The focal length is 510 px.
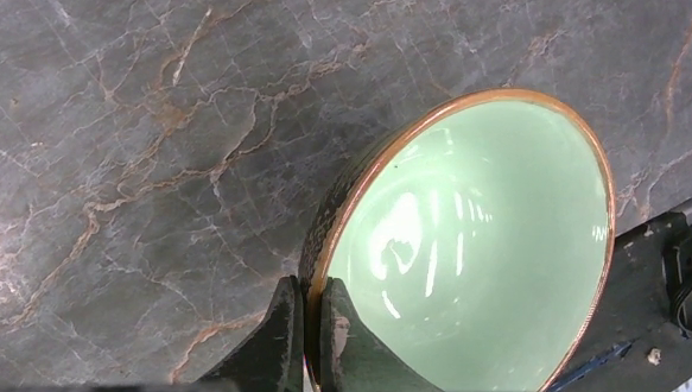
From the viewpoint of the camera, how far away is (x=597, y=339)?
30.7 cm

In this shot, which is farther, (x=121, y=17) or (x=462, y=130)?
(x=121, y=17)

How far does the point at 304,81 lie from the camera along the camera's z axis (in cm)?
22.0

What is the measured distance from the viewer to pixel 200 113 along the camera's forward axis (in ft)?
0.66

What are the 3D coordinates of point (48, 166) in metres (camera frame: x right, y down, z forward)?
(-0.107, -0.011, 0.179)

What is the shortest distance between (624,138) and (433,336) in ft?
0.64

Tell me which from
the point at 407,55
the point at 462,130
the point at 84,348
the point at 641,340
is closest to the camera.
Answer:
the point at 462,130

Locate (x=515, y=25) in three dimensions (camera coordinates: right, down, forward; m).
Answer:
(0.085, -0.086, 0.269)

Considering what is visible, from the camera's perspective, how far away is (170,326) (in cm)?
20.0

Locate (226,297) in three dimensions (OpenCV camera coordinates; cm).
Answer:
(-5.0, 4.2, 21.0)

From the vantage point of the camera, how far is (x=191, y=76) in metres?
0.20

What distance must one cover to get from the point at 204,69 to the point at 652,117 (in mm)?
267

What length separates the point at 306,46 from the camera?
0.722 ft

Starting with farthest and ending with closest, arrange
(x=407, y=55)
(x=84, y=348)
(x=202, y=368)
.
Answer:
(x=407, y=55) > (x=202, y=368) > (x=84, y=348)

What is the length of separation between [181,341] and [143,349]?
0.59 inches

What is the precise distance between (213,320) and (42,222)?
2.94 inches

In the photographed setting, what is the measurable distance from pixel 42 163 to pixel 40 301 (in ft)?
0.16

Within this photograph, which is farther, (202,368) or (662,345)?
(662,345)

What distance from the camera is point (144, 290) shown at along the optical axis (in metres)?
0.20

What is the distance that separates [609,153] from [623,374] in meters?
0.14

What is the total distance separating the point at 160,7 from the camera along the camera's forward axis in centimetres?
19.4

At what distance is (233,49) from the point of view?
0.21 metres

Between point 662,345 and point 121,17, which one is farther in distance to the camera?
point 662,345
